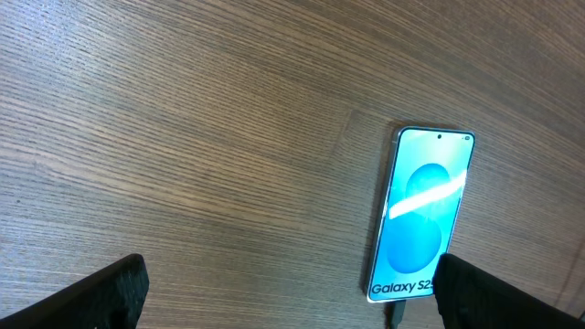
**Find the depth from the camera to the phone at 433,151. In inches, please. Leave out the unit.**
8.7

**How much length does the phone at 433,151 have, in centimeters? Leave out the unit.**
14.4

